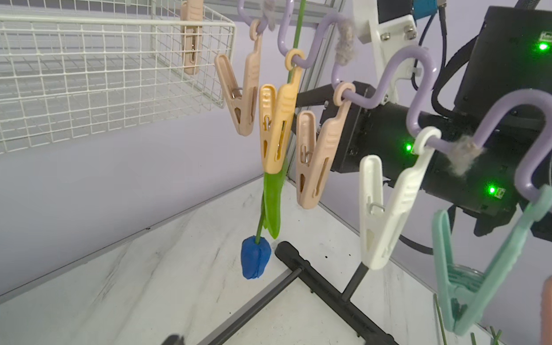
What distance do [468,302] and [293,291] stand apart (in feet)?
1.444

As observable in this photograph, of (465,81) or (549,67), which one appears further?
(465,81)

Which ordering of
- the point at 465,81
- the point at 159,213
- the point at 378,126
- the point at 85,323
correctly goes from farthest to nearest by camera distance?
the point at 159,213 > the point at 85,323 > the point at 378,126 > the point at 465,81

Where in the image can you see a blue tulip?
[256,256]

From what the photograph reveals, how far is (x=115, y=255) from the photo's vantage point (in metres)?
0.509

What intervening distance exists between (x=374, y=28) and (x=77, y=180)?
43.4 cm

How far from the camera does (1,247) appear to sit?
15.79 inches

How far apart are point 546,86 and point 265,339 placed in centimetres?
45.0

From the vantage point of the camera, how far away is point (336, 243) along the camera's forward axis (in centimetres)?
68.3

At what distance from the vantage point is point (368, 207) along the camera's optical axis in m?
0.170

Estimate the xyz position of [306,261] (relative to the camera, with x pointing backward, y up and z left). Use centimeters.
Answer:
(-58.0, -16.4, -5.9)

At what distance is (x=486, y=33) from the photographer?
0.183 m

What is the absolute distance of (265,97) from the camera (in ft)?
0.628

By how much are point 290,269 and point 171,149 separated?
1.026 ft

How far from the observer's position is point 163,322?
1.462ft

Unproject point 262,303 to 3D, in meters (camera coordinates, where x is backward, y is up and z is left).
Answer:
(-0.495, -0.207, 0.023)

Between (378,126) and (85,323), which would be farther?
(85,323)

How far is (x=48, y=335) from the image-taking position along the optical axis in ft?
1.285
